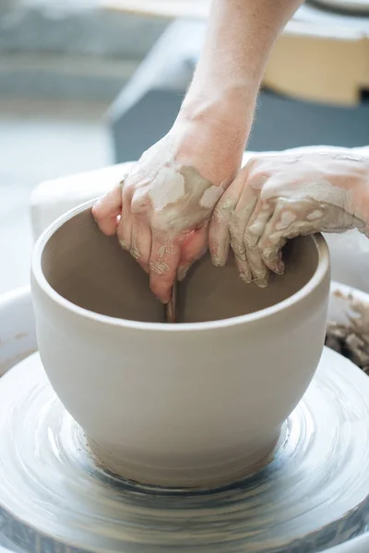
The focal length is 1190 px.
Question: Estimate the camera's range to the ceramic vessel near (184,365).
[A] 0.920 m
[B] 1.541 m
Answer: A

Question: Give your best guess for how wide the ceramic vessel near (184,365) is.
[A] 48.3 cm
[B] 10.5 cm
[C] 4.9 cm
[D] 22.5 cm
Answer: D

